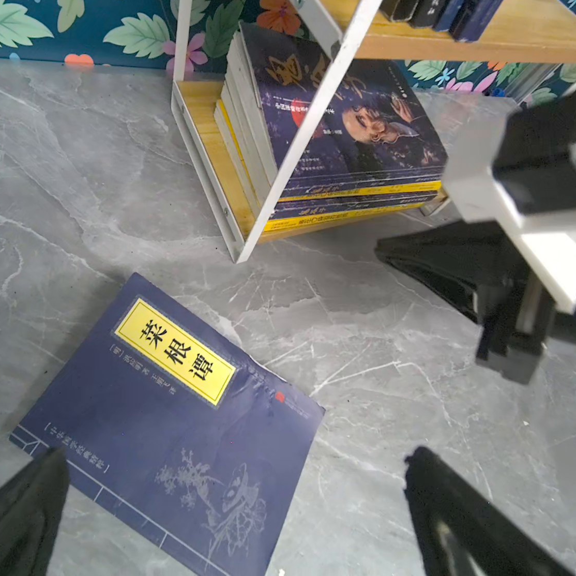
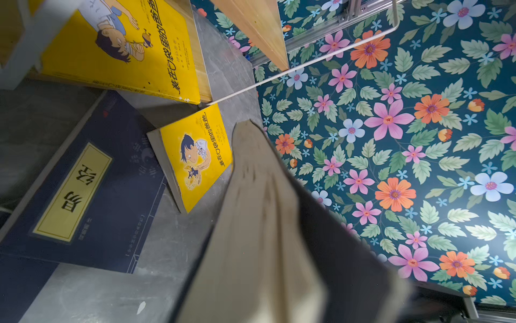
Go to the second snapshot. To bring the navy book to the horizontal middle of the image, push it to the right.
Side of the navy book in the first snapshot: left.
